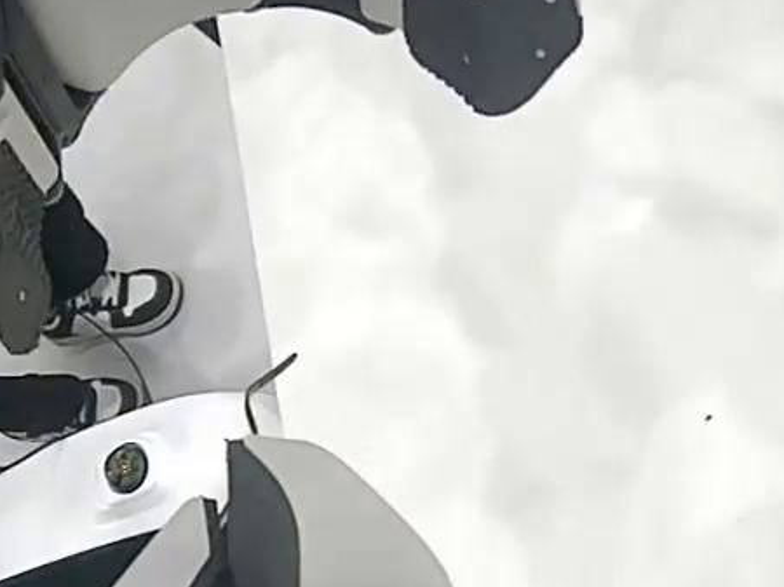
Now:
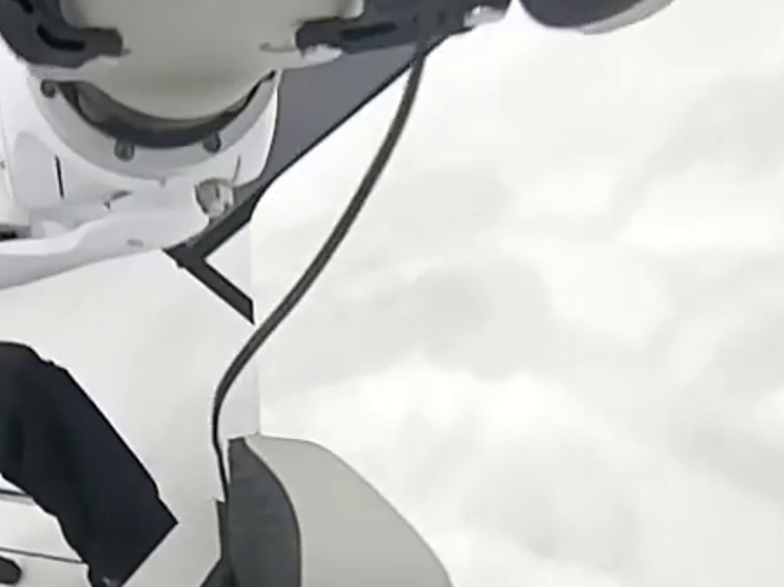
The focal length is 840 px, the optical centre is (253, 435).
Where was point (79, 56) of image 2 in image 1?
moved
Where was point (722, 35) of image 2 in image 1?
out of view
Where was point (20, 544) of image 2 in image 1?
out of view
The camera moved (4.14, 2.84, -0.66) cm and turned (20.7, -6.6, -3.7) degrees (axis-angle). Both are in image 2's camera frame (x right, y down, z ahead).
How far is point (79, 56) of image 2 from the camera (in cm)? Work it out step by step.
Same point in image 1: it moved, so can't triangulate
Estimated depth ≈ 15.4 cm
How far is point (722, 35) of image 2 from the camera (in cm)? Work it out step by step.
Same point in image 1: out of view, so can't triangulate
Estimated depth ≈ 31.7 cm
